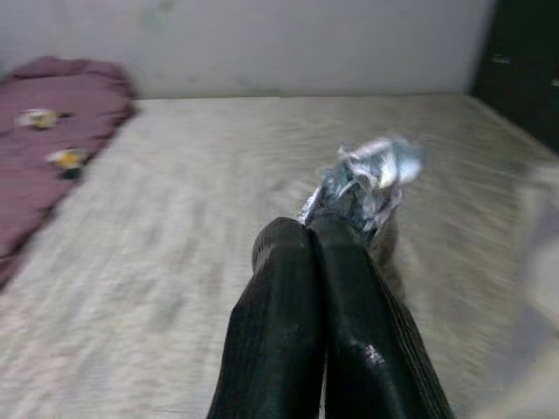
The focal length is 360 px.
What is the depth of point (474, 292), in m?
0.555
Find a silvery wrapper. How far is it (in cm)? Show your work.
Position in the image: (360, 189)
Endpoints: (332, 167), (395, 207)
Apparent size = √((395 - 332)² + (207 - 167)²) = 75 px
True size ≈ 2.5 cm
Distance = focal length × true size / apparent size = 360 × 2.5 / 75 = 12.0 cm
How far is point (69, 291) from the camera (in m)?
0.569
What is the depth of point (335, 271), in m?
0.070
